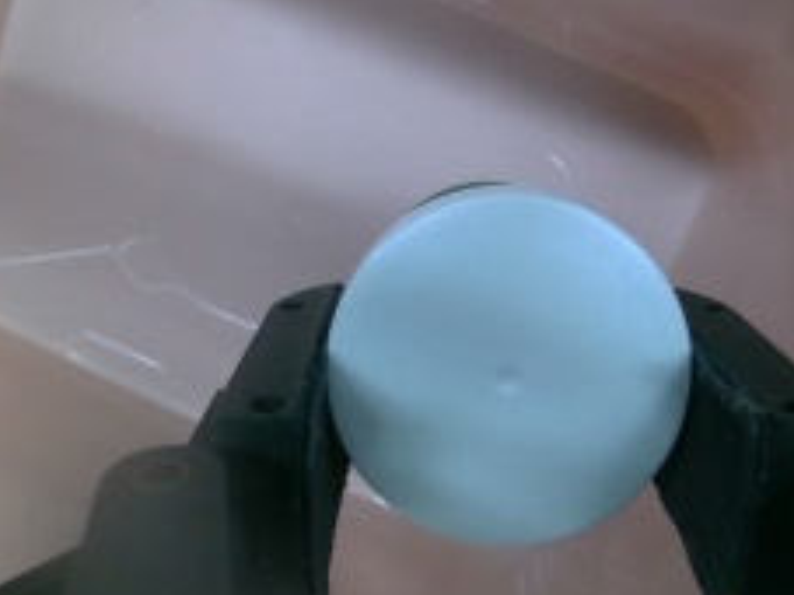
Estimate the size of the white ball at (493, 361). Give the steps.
Real size ≈ 4.1 cm
Edge pixels: (346, 288), (668, 449)
Apparent size = sqrt((668 - 346)^2 + (449 - 288)^2) = 360 px
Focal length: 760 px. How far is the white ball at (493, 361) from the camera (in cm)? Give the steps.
Depth = focal length * real size / apparent size = 760 * 4.1 / 360 = 8.7 cm
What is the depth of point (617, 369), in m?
0.086
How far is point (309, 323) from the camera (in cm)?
9.3
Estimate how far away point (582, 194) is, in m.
0.212
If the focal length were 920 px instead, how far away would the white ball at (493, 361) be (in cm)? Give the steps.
Depth = focal length * real size / apparent size = 920 * 4.1 / 360 = 10.5 cm
